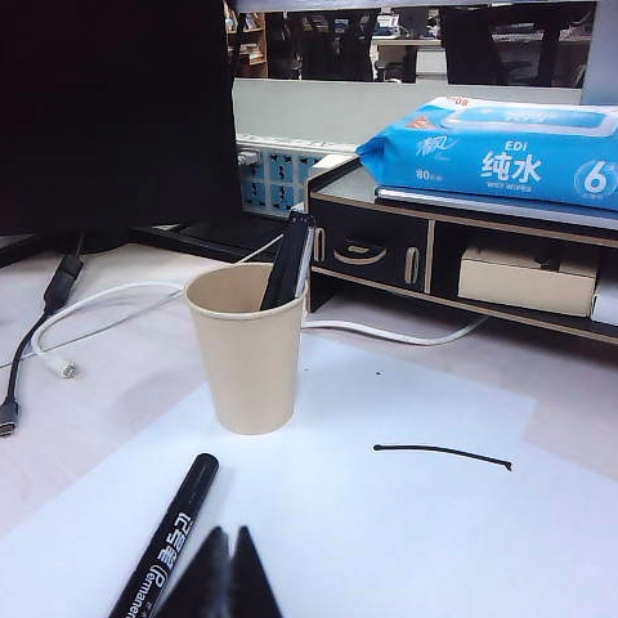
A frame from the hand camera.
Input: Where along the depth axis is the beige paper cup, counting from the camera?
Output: 33.8 cm
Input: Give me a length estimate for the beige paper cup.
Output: 10.9 cm
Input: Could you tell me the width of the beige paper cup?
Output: 6.2 cm
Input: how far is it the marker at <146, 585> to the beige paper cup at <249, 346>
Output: 13.2 cm
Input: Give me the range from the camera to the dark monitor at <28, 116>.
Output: 53.5 cm
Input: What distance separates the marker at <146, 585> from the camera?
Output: 26.4 cm
